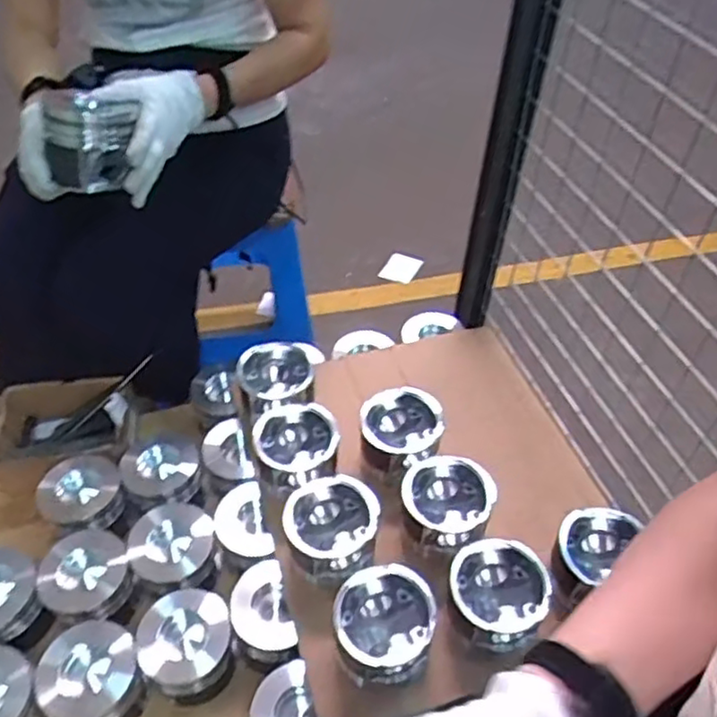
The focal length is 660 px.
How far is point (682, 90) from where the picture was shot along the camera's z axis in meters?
0.614

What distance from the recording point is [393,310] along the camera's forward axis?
1.639 metres

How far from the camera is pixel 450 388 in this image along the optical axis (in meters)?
1.042

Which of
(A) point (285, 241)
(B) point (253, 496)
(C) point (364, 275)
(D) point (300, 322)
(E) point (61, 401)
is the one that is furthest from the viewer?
(C) point (364, 275)

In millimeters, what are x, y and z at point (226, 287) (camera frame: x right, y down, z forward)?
(-332, -179, 1661)

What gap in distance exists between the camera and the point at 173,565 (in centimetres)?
90.6

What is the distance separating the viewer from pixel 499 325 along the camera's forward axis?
112.7 centimetres

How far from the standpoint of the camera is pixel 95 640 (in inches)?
32.10

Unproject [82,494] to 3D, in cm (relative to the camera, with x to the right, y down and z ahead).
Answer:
(-39.8, 19.6, 95.5)

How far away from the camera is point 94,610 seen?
85.8 centimetres

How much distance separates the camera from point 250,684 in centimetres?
87.1

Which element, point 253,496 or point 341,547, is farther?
point 253,496

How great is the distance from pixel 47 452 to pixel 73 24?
0.634 meters

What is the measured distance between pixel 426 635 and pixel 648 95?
607 millimetres

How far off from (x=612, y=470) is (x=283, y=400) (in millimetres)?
468

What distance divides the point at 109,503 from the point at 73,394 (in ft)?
0.708

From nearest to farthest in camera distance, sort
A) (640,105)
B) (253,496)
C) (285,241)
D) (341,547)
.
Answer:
1. (640,105)
2. (341,547)
3. (253,496)
4. (285,241)

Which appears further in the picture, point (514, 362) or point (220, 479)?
point (514, 362)

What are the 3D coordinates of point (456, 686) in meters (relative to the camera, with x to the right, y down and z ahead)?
(0.115, 0.385, 0.779)

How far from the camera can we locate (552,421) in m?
1.029

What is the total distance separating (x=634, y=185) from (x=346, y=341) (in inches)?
21.25

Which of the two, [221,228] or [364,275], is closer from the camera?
[221,228]
